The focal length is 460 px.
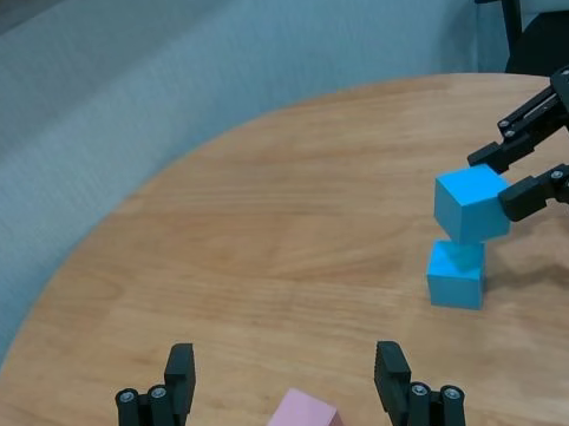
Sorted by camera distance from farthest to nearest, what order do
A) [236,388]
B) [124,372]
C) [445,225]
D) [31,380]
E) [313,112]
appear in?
[313,112]
[31,380]
[124,372]
[236,388]
[445,225]

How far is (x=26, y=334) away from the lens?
41.0 cm

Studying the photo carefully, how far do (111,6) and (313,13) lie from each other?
0.373m

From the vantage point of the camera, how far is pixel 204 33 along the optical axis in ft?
1.976

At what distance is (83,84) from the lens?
1.592ft

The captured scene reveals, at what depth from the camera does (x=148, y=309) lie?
0.386 m

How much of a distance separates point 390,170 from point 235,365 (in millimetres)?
223

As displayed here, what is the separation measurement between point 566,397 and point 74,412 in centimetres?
31.4

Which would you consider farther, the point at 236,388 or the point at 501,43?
the point at 501,43

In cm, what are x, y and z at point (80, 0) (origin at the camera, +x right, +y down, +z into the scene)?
(-21.0, -21.9, 46.9)

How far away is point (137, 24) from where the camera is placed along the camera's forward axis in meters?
0.525

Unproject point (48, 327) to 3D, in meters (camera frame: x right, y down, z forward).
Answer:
(-0.217, 0.106, 0.409)

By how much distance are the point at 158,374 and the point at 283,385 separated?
0.099m

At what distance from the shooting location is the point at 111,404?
321mm

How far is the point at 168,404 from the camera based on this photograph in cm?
13.6

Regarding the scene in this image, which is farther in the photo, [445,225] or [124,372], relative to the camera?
[124,372]

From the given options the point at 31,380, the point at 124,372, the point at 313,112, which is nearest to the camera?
the point at 124,372

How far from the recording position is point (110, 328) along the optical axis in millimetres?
382

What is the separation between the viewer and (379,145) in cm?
46.2

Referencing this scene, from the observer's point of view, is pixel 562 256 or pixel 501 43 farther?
pixel 501 43

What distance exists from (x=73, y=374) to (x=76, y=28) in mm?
343

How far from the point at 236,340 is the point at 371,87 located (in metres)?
0.355

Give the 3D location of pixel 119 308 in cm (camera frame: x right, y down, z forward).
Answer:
(-14.6, 8.5, 39.9)
